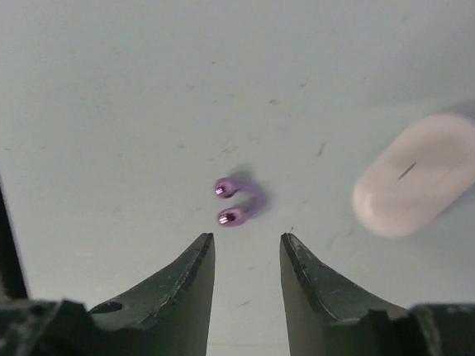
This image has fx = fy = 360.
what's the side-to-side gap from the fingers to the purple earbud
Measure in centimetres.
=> left 0.8cm
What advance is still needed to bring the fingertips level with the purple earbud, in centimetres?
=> 4.9cm
